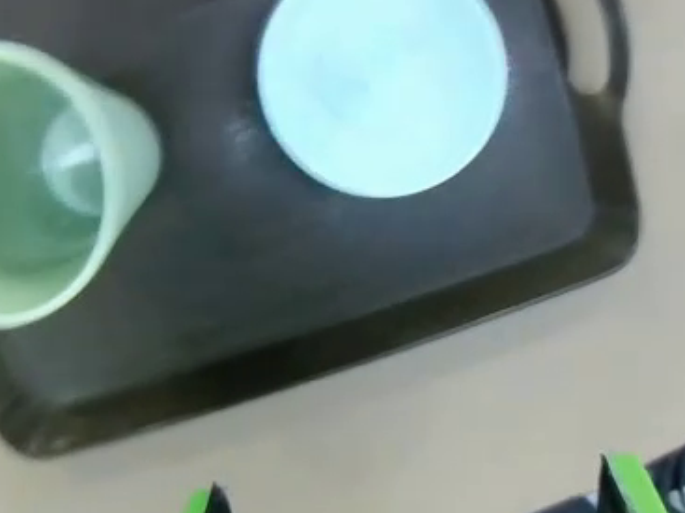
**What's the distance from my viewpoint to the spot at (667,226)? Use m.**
0.392 m.

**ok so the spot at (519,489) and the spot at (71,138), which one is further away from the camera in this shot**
The spot at (519,489).

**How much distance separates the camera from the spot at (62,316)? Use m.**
0.356 m.

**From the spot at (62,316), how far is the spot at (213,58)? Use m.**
0.163 m.

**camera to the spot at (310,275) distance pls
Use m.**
0.367 m.

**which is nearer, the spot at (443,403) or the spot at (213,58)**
The spot at (213,58).

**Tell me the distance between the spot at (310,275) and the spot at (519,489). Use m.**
0.204 m.

